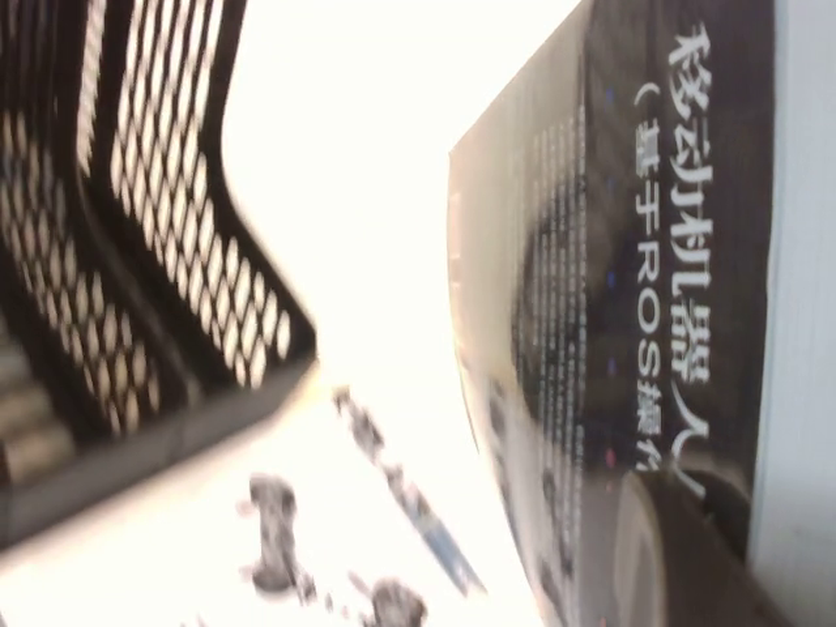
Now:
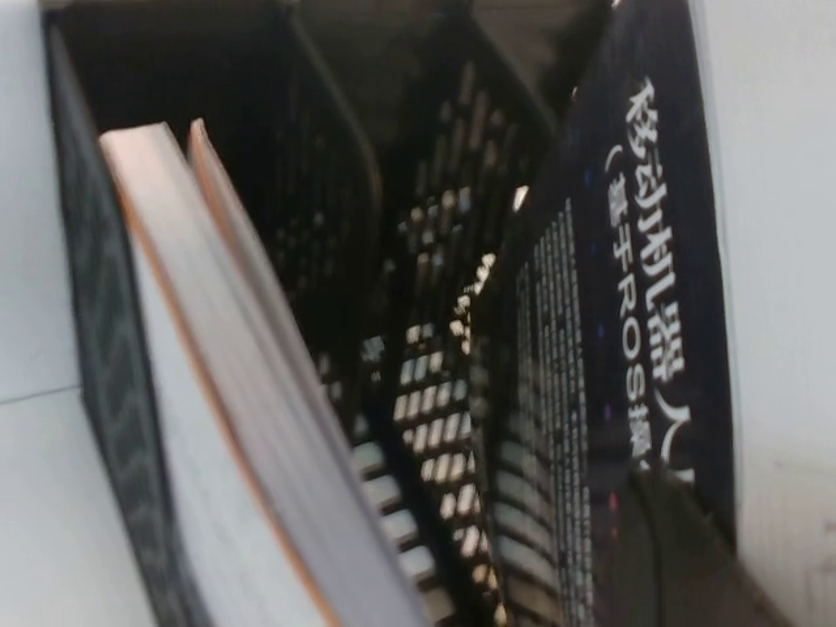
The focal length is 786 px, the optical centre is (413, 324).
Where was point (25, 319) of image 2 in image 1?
out of view
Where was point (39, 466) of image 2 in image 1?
out of view
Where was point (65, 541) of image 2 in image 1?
out of view
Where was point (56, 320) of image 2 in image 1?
out of view
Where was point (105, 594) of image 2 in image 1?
out of view
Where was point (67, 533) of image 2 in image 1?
out of view
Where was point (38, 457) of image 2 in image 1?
out of view
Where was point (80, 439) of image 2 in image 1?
out of view
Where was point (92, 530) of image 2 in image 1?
out of view
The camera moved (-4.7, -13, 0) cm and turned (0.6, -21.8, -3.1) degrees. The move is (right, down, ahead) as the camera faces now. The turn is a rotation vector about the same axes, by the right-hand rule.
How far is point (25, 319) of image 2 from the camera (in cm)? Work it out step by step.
In image 1: out of view, so can't triangulate
Estimated depth ≈ 41.4 cm
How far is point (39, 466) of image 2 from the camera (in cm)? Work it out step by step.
In image 1: out of view, so can't triangulate
Estimated depth ≈ 47.4 cm
